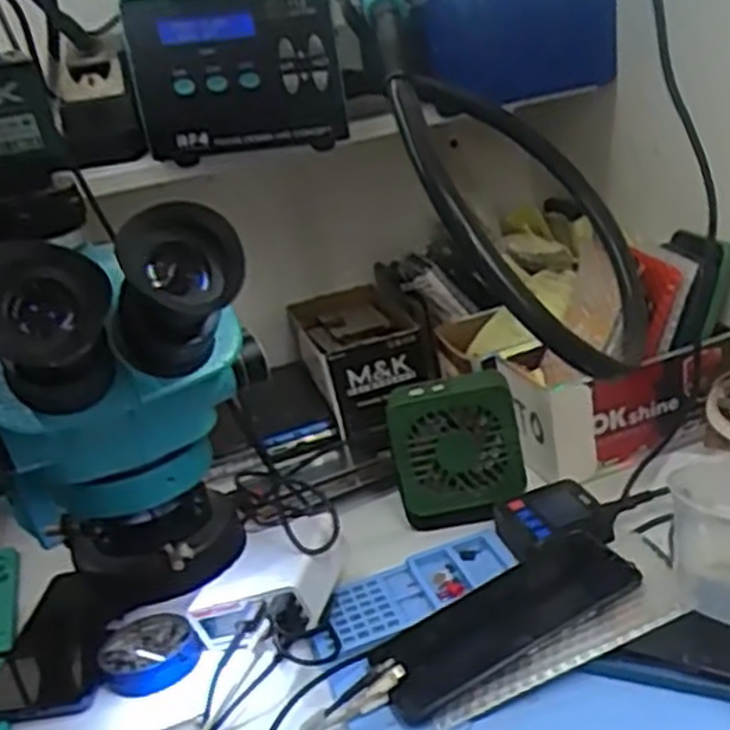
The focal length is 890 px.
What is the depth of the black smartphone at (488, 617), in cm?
56.4
